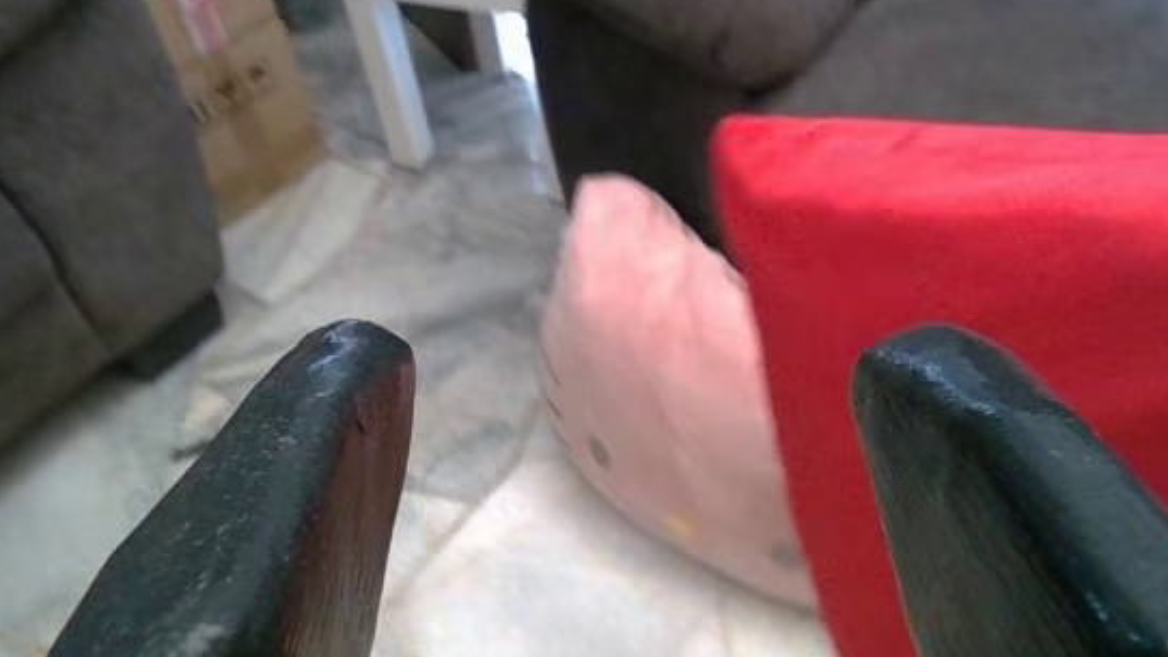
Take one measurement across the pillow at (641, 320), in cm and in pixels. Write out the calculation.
Physical size ≈ 34.1 cm
Endpoints: (610, 177), (692, 554)
Apparent size = √((692 − 610)² + (554 − 177)²) = 386 px
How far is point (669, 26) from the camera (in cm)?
64.1
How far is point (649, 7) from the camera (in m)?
0.640
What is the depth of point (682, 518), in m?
0.758
